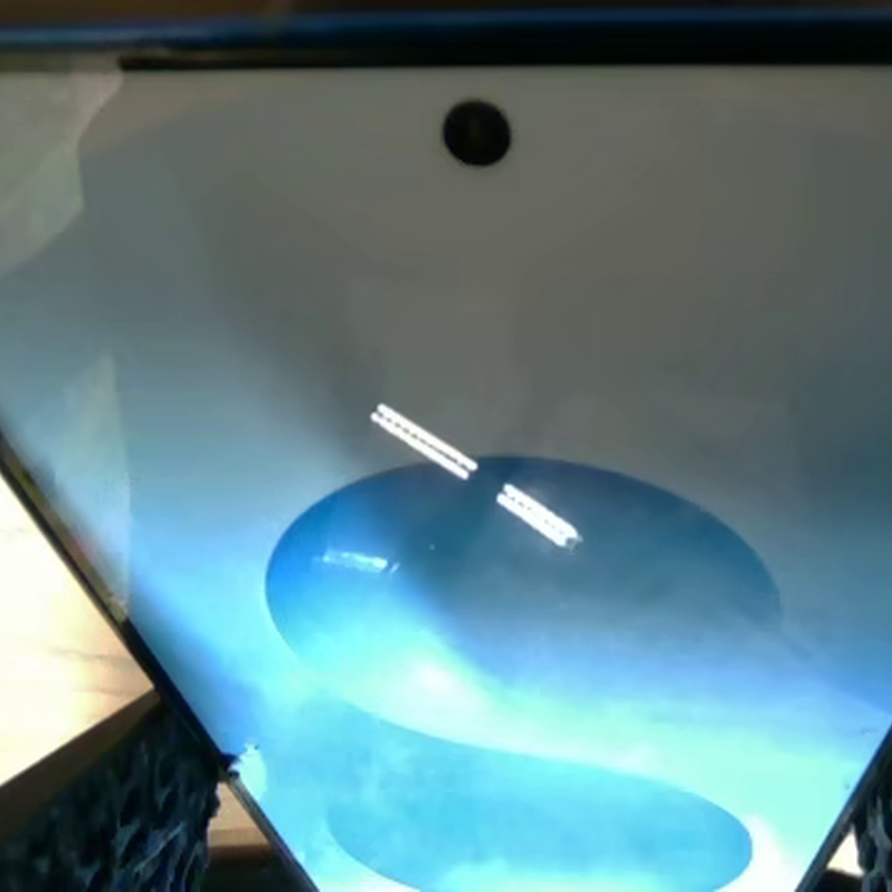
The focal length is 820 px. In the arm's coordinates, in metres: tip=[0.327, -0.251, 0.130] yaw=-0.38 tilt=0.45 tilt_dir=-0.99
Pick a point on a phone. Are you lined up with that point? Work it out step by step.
Phone: at (530, 353)
Where the gripper would land: (537, 730)
Gap right in the picture ~ -0.001 m
Gap up in the picture ~ 0.054 m
Picture right, in the arm's axes = (cos(yaw), sin(yaw)) = (cos(-0.38), sin(-0.38)) = (0.929, -0.371)
Picture up, in the arm's axes = (-sin(yaw), cos(yaw)) = (0.371, 0.929)
Move = gap right * picture right + gap up * picture up = -0.001 * (0.929, -0.371) + 0.054 * (0.371, 0.929) = (0.019, 0.051) m
New position = tip + move = (0.327, -0.251) + (0.019, 0.051) = (0.346, -0.200) m
Length of the move = sqrt(0.019**2 + 0.051**2) = 0.054 m
Lined up (within 0.02 m)? 0.054 >= 0.02, so no
